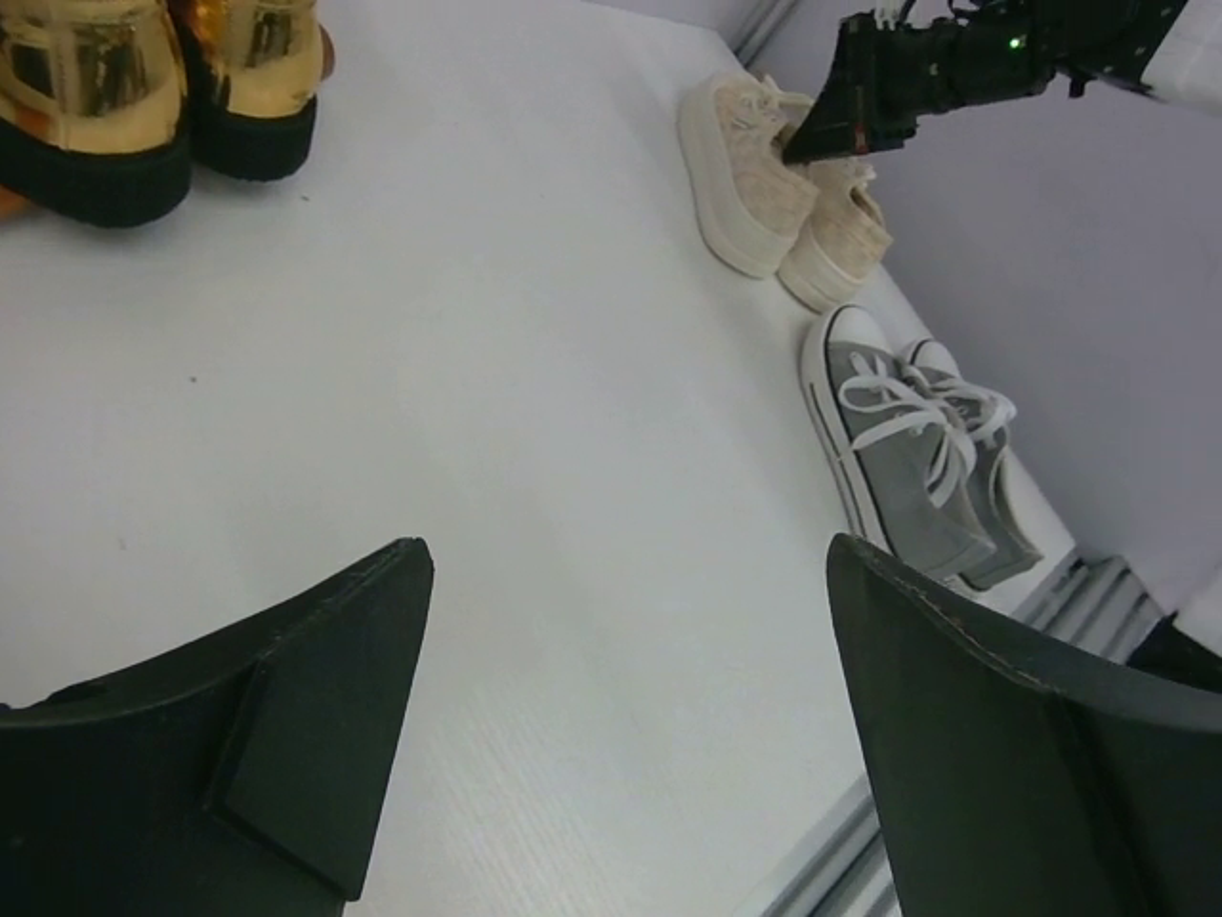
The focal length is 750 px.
is the grey sneaker at (902, 453) thinner than 8.8 inches across
(Y/N)
Answer:
Y
Tell me the distance between the camera and the grey sneaker at (902, 453).
Answer:
21.7 inches
